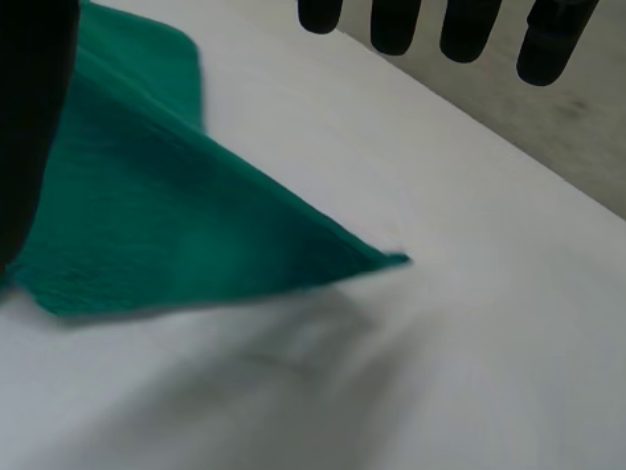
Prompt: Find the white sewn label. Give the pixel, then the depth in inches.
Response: white sewn label not found

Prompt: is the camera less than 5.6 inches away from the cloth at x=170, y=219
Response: no

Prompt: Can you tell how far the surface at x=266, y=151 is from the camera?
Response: about 14.7 inches

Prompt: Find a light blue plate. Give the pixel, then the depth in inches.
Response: not in this picture

